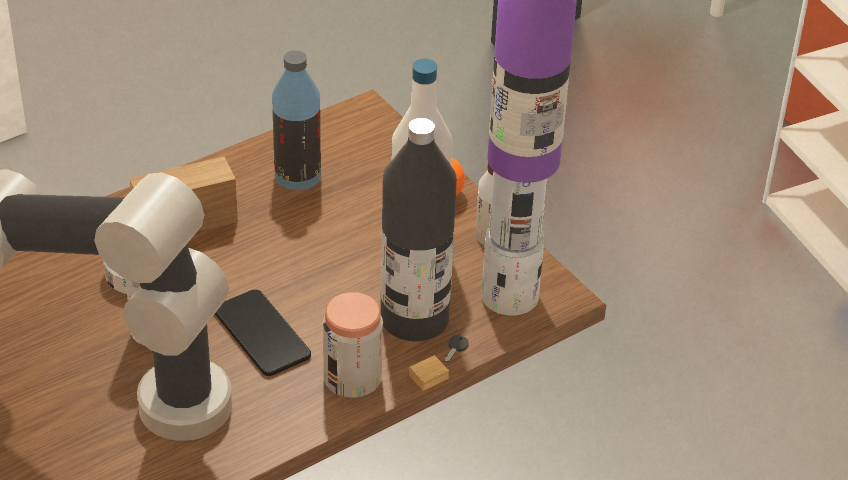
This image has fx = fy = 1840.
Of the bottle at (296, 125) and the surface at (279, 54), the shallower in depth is the bottle at (296, 125).
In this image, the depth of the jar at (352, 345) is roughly 2.17 m.
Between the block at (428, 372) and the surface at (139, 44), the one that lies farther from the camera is the surface at (139, 44).
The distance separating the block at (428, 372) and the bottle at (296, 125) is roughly 0.41 m.
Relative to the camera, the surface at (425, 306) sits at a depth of 2.27 m.
